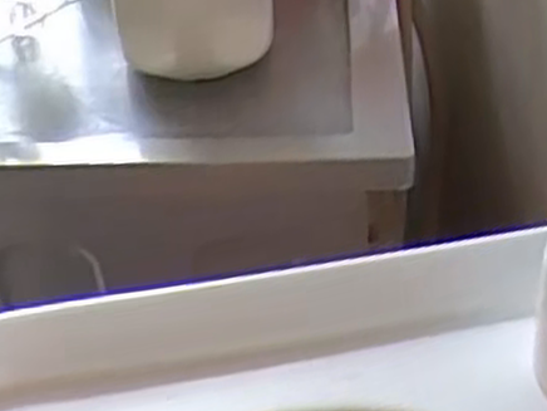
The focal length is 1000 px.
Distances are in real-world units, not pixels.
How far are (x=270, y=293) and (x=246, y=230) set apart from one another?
0.204 metres

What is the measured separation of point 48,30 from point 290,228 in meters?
0.293

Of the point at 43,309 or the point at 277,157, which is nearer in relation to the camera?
the point at 43,309

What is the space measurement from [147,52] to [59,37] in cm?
15.6

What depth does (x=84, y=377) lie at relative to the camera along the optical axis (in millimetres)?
513

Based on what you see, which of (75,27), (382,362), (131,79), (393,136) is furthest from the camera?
(75,27)

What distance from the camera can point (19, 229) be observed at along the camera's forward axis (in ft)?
2.381

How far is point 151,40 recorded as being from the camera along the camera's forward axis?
0.739 m

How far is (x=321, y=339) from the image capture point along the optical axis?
1.691 ft

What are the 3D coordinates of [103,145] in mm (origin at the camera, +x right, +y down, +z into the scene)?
(-123, -44, 727)

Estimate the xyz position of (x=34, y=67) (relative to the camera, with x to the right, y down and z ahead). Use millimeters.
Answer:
(-192, -111, 805)

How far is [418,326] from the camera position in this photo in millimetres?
518

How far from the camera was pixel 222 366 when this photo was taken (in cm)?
51.2

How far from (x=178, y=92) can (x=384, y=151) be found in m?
0.178

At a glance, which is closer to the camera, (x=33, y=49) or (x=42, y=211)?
(x=42, y=211)

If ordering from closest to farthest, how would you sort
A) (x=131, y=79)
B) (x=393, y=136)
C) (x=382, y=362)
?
(x=382, y=362) → (x=393, y=136) → (x=131, y=79)

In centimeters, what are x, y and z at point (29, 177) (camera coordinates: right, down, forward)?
(-17.1, -1.9, 70.3)

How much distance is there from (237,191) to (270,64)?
0.487 feet

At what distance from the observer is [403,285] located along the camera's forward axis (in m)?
0.528

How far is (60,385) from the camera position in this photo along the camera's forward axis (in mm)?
510

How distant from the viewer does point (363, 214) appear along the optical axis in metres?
0.730

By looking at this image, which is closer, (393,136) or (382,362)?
(382,362)

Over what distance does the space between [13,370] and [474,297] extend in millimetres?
242
